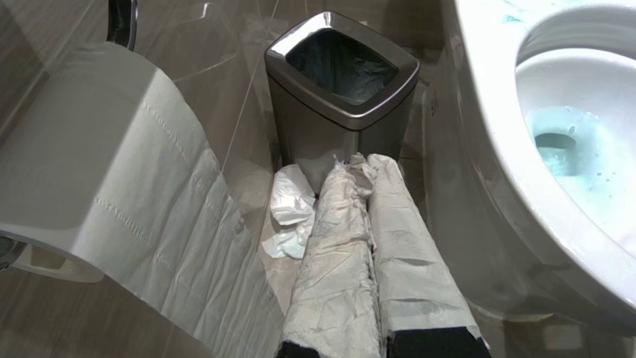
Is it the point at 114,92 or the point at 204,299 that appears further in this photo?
the point at 204,299

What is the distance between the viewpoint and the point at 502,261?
19.10 inches

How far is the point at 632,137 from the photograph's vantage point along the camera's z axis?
0.595 metres

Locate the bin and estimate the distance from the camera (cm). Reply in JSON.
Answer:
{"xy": [341, 125], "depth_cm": 65.1}

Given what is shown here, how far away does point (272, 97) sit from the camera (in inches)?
29.61

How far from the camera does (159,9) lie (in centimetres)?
38.8

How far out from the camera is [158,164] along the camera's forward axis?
228 millimetres

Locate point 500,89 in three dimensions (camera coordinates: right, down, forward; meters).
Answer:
(0.211, -0.104, 0.476)

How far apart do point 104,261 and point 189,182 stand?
80 millimetres

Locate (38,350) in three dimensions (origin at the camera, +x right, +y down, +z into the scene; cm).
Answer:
(-19.9, 12.2, 28.8)

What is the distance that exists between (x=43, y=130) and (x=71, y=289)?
0.568 feet

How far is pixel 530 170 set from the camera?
0.415 m

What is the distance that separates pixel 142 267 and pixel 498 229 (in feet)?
1.247

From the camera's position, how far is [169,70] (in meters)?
0.418

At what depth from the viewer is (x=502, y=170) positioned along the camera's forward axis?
0.423 metres

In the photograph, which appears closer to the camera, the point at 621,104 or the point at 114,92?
the point at 114,92

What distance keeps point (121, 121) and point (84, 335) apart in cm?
22.7

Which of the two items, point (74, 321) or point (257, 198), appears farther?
point (257, 198)
